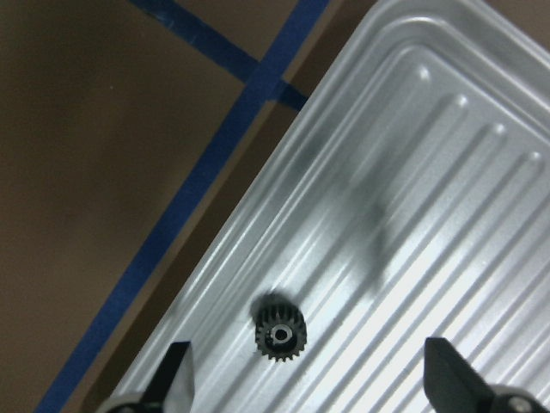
How much do the fingers need to go left or right to get in line with the small black bearing gear?

10 millimetres left

Which way, and how far, should the hand shift sideways to be centered on the ribbed metal tray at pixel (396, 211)?

37 millimetres right

How much farther forward along the gripper's pointing direction is the ribbed metal tray than the fingertips?

8 millimetres

